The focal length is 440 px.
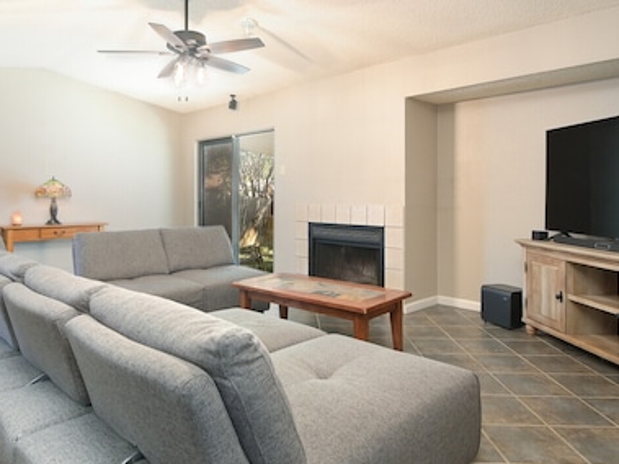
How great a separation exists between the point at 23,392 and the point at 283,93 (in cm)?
447

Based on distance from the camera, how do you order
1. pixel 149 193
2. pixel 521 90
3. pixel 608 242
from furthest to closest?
pixel 149 193 > pixel 521 90 > pixel 608 242

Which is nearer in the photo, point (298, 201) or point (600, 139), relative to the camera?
point (600, 139)

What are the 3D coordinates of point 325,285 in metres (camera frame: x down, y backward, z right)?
(0.40, -3.54, 0.11)

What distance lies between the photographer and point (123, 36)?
3.92 meters

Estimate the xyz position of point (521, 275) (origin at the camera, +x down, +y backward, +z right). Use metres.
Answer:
(0.37, -4.36, 1.93)

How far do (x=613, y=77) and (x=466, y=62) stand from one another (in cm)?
111

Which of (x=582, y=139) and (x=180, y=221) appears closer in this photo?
(x=582, y=139)

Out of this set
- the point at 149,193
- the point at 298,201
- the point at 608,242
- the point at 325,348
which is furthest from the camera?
the point at 149,193

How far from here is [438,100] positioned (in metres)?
4.47

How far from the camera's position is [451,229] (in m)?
4.79

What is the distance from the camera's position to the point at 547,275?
141 inches

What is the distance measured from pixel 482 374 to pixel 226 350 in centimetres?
241

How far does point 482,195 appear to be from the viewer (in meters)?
4.55

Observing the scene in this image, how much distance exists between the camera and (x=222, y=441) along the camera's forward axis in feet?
3.40

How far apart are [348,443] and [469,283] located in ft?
11.8

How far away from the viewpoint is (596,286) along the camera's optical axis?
3.46 meters

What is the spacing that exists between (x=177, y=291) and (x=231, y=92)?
312cm

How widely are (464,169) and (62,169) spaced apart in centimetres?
487

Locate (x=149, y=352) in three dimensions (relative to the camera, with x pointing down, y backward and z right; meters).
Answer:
(0.30, -1.11, -0.41)

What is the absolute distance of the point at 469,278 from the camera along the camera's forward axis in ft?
15.4

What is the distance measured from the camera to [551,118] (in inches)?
160

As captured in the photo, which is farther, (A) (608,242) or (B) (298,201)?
(B) (298,201)
